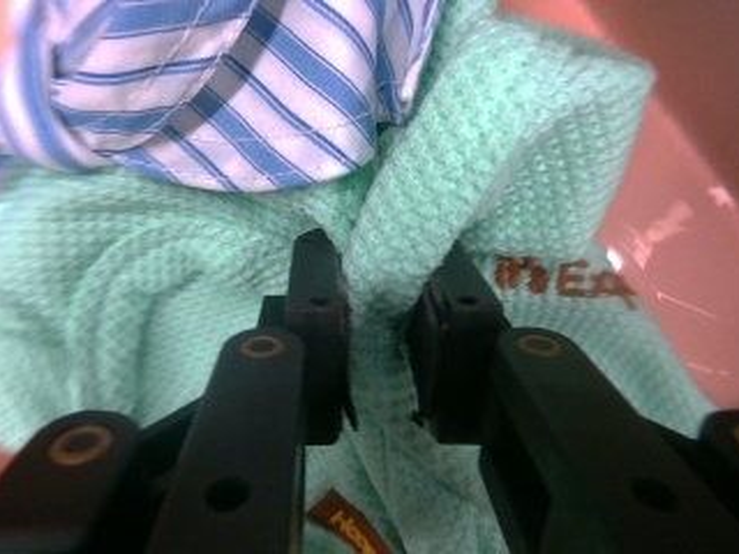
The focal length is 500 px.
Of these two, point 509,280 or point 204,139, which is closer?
point 204,139

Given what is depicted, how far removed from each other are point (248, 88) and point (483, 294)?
0.057m

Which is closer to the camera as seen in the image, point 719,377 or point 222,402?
point 222,402

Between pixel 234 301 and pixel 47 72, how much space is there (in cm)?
5.8

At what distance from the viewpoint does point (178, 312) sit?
0.377ft

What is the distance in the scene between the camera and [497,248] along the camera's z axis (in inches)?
4.35

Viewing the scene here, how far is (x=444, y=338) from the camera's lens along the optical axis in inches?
3.22

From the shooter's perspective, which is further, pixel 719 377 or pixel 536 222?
pixel 719 377

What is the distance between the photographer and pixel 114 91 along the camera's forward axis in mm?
99

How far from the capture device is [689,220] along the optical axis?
15.1 cm

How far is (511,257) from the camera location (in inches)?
4.49

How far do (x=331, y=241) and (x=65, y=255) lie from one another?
0.181 ft

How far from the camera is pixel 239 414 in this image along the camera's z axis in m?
0.061

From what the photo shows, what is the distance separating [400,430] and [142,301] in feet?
0.208

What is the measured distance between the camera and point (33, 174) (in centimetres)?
9.8

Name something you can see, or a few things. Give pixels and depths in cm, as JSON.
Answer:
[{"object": "crumpled blue-and-white striped cotton cloth", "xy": [229, 79], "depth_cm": 9.2}, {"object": "mint cloth", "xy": [135, 303], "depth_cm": 10.9}]

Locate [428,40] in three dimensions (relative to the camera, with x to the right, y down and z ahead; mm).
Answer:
(11, -43, 93)

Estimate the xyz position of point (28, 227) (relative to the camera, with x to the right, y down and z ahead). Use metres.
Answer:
(-0.069, -0.010, 0.096)
